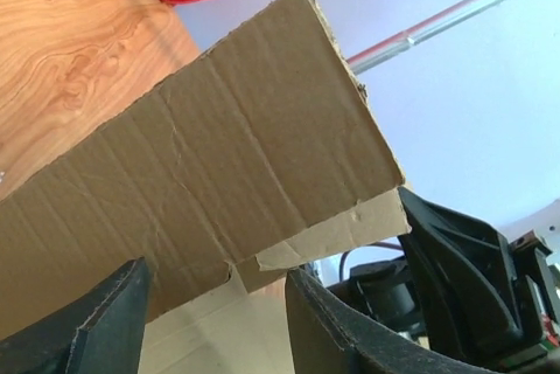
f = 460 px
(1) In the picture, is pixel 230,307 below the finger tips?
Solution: Yes
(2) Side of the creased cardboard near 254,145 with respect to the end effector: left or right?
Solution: Right
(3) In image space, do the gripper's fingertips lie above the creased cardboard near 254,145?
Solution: No
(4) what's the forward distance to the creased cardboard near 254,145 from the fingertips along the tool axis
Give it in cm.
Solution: 2.0 centimeters
